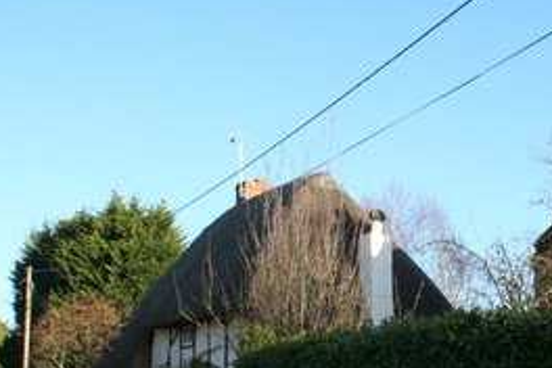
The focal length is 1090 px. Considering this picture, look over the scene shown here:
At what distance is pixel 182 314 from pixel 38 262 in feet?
91.4

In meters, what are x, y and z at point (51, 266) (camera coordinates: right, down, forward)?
(-11.47, 4.34, 58.28)

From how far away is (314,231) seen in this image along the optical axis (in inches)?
1018

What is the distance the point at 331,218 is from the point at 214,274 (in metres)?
7.48

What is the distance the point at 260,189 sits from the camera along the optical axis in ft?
140

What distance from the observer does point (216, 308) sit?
33383 millimetres

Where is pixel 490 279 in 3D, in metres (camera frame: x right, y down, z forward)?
(4.17, 1.84, 21.02)

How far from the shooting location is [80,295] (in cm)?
5307

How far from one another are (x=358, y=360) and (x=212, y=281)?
17773 mm

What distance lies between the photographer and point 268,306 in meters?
25.0

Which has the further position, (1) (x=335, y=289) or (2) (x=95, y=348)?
(2) (x=95, y=348)

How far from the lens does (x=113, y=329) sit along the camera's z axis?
4990 centimetres

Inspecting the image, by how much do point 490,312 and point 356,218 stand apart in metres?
17.2

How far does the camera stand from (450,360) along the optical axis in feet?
42.8

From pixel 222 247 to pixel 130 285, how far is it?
19353 millimetres

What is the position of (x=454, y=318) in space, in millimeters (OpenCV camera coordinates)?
(2211, 1670, 13383)

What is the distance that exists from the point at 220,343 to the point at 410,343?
2142cm

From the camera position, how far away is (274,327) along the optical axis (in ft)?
80.6

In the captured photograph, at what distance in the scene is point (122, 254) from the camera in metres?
54.7
